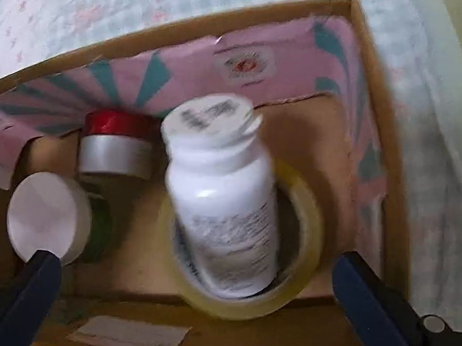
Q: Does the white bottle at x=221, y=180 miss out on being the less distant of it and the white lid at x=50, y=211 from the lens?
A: no
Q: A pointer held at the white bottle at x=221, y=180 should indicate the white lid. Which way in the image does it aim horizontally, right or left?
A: left
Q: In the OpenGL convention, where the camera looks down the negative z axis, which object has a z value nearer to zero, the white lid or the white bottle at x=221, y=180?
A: the white bottle
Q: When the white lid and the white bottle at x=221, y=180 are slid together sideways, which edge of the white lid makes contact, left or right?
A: right
